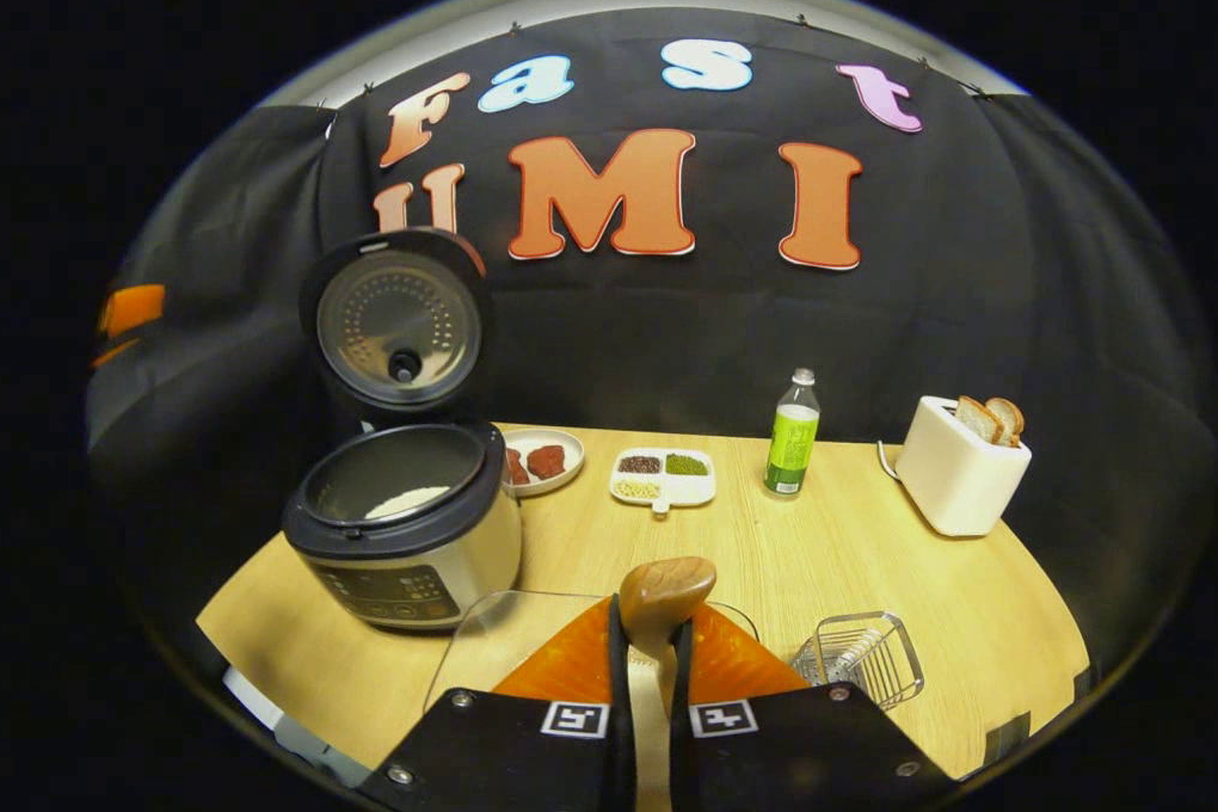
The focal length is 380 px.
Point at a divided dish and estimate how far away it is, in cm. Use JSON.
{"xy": [663, 477], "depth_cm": 59.4}
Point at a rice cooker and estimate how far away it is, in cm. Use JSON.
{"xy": [403, 530], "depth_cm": 24.8}
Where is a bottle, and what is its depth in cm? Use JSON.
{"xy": [793, 449], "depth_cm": 50.3}
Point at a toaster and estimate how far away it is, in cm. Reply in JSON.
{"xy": [961, 477], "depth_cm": 36.8}
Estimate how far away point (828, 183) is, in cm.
53.9
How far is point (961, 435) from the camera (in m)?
0.380
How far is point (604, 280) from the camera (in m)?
0.703
